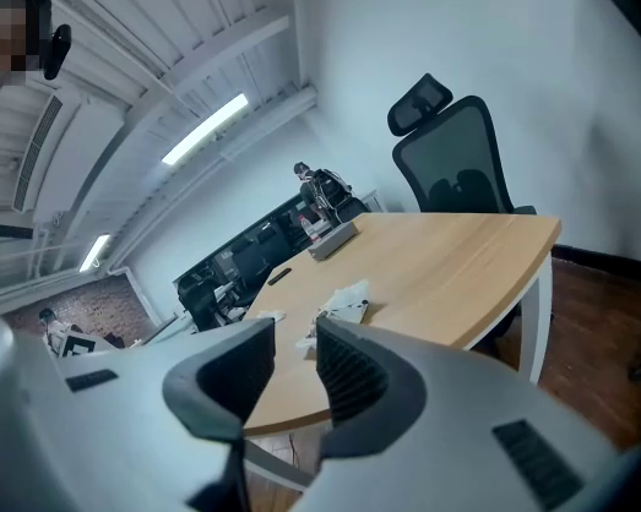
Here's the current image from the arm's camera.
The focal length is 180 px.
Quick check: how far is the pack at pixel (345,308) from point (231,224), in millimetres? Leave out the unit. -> 3224
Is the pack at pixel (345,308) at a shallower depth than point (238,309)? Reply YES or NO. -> YES
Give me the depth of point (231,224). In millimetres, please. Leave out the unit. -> 3049
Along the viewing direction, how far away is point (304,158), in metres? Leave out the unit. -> 2.89
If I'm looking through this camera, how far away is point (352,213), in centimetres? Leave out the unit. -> 167
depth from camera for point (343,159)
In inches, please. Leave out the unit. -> 106
